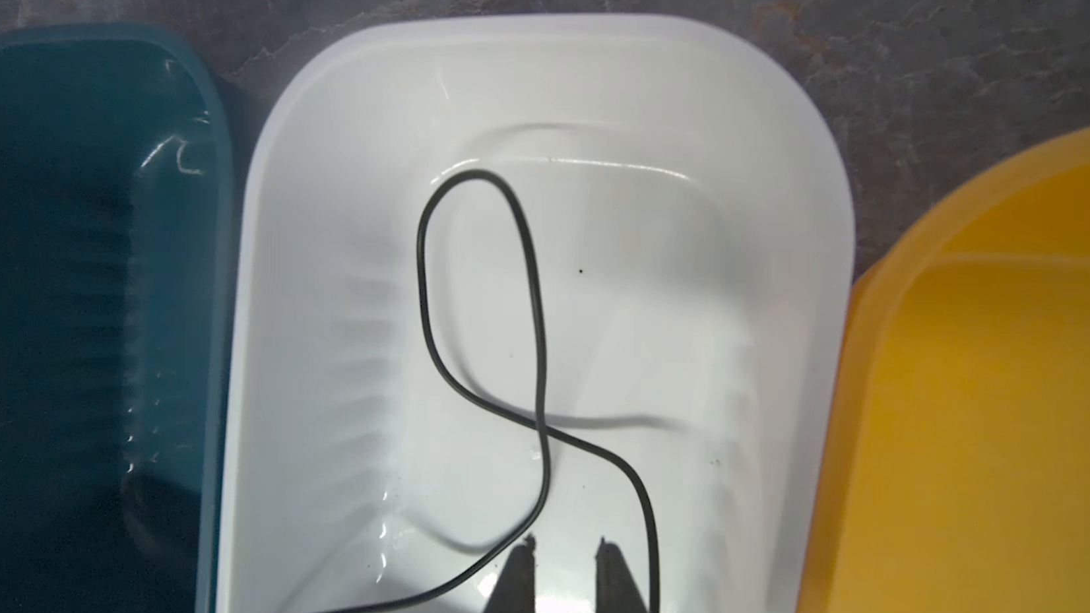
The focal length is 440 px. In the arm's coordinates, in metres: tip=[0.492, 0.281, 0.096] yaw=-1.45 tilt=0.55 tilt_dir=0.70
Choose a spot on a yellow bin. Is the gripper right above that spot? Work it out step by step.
Yellow bin: at (993, 602)
Where the gripper would land: (622, 457)
Gap right in the image ≈ 0.112 m
Gap up in the image ≈ -0.031 m
Image right, in the arm's axes = (cos(yaw), sin(yaw)) = (cos(-1.45), sin(-1.45)) = (0.121, -0.993)
Image up, in the arm's axes = (-sin(yaw), cos(yaw)) = (0.993, 0.121)
Move = gap right × image right + gap up × image up = 0.112 × (0.121, -0.993) + (-0.031) × (0.993, 0.121) = (-0.017, -0.115) m
Target = tip + move = (0.492, 0.281) + (-0.017, -0.115) = (0.475, 0.166) m
Distance to move = √((-0.017)² + (-0.115)²) = 0.116 m
Lined up (within 0.02 m)? 0.116 ≥ 0.02, so no
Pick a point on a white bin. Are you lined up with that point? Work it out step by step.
White bin: at (668, 88)
Where the gripper would land: (622, 457)
Gap right in the image ≈ 0.021 m
Gap up in the image ≈ 0.103 m
Image right, in the arm's axes = (cos(yaw), sin(yaw)) = (cos(-1.45), sin(-1.45)) = (0.121, -0.993)
Image up, in the arm's axes = (-sin(yaw), cos(yaw)) = (0.993, 0.121)
Move = gap right × image right + gap up × image up = 0.021 × (0.121, -0.993) + 0.103 × (0.993, 0.121) = (0.105, -0.008) m
Target = tip + move = (0.492, 0.281) + (0.105, -0.008) = (0.597, 0.273) m
Distance to move = √(0.105² + (-0.008)²) = 0.105 m
Lined up (within 0.02 m)? 0.105 ≥ 0.02, so no
